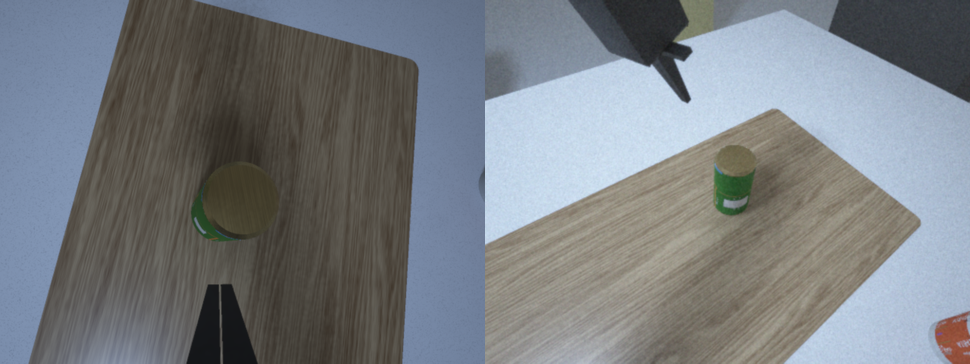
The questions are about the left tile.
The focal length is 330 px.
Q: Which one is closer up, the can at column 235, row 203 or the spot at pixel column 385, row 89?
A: the can at column 235, row 203
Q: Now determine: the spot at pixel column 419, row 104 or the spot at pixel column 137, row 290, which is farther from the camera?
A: the spot at pixel column 419, row 104
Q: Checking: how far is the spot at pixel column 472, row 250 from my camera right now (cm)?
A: 47 centimetres
